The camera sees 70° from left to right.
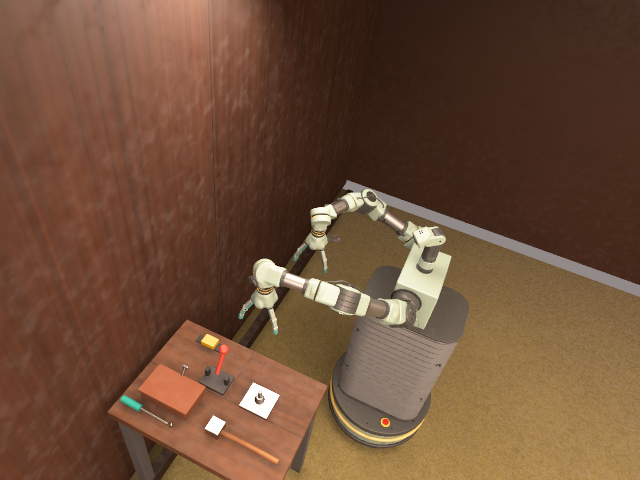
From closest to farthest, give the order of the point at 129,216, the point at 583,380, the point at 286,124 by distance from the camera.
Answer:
1. the point at 129,216
2. the point at 286,124
3. the point at 583,380

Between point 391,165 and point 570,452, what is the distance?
2.48m

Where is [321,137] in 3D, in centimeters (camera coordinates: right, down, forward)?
(1.0, -68.5, 306.0)

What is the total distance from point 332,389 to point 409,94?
2345mm

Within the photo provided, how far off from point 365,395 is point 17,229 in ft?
5.86

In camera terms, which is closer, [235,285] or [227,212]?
[227,212]

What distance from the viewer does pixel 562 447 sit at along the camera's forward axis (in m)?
2.63

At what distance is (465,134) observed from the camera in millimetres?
3608

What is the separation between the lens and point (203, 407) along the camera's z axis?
1729mm

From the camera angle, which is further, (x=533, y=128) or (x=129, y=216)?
(x=533, y=128)

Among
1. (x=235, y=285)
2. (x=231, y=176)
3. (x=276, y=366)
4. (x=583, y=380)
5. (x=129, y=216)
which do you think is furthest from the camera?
(x=583, y=380)

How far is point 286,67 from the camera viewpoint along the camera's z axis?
2155mm

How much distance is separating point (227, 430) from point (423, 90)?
286.2 cm

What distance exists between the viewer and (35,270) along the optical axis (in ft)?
3.92

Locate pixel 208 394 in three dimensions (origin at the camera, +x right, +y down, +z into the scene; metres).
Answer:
(-0.431, 0.597, 1.769)

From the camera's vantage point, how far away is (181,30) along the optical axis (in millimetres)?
1377

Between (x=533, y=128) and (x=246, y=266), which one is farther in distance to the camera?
(x=533, y=128)

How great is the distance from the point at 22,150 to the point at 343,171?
10.284ft

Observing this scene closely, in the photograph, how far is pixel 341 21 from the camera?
2.61 m

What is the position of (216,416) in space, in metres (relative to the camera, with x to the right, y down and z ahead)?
(-0.386, 0.659, 1.710)

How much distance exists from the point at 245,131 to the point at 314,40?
710 mm

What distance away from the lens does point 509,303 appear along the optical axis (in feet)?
11.21

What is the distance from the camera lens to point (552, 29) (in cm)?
296.8
